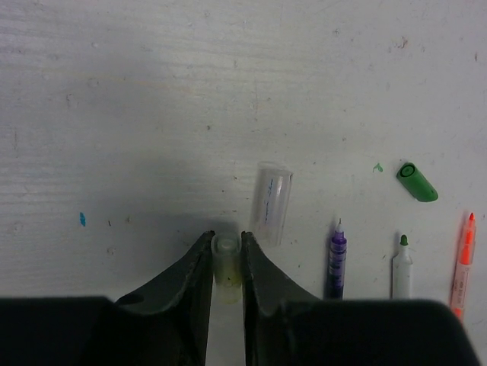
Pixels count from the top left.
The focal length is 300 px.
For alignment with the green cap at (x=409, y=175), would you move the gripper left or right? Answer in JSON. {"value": "right"}
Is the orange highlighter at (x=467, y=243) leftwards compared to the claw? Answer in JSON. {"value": false}
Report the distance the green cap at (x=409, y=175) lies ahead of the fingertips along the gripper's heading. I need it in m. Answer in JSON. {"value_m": 0.042}
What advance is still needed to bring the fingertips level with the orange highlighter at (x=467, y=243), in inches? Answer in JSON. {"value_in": 1.4}
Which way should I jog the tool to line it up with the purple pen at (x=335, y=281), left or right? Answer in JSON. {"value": "right"}
